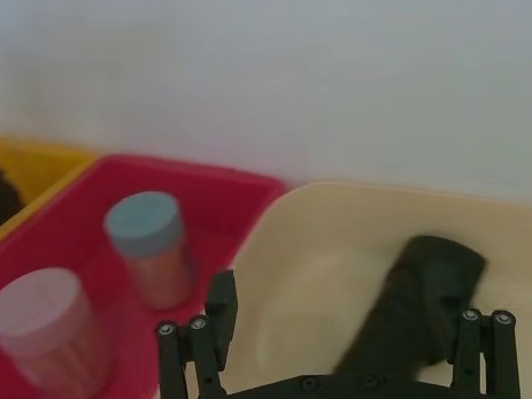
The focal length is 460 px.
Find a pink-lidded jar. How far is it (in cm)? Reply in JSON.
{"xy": [39, 319], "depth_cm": 25.1}
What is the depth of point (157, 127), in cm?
39.9
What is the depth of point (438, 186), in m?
0.347
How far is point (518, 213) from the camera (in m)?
0.322
